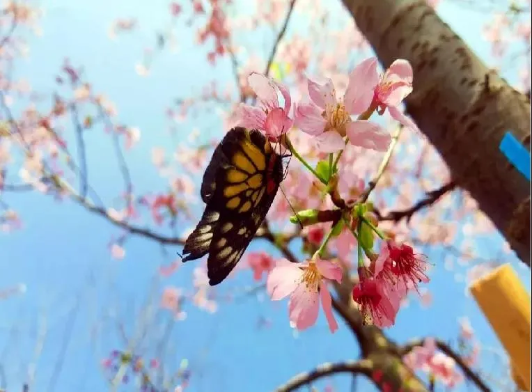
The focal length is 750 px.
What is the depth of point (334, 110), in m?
0.205
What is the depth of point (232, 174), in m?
0.179
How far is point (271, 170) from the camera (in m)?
0.184
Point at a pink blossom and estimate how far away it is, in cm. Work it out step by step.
Location: (340, 113)
Opposite edges: (295, 122), (369, 106)
Size in the image = √((369 - 295)² + (122 - 106)²) = 76 px
True size ≈ 2.0 cm
Distance = focal length · true size / size in the image = 750 · 2.0 / 76 = 19.7 cm
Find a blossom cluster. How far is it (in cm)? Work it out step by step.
Location: (351, 214)
Opposite edges: (328, 79), (336, 327)
Size in the image = √((336 - 328)² + (327 - 79)²) = 248 px
True size ≈ 7.0 cm
Distance = focal length · true size / size in the image = 750 · 7.0 / 248 = 21.2 cm
